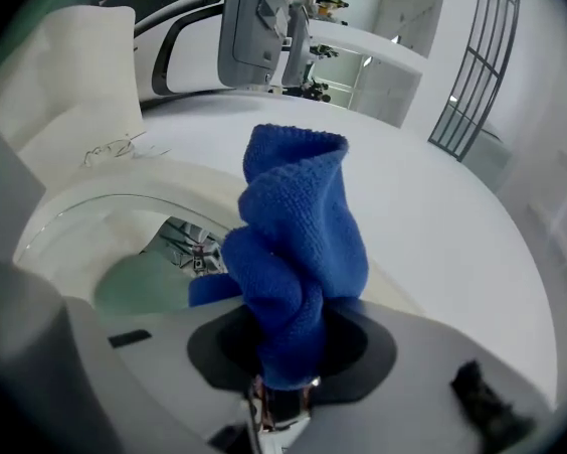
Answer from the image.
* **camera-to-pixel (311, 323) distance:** 0.074 metres
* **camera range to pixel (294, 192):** 0.070 metres
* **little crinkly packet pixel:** no little crinkly packet in view
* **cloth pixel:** (292, 251)
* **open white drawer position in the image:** no open white drawer visible
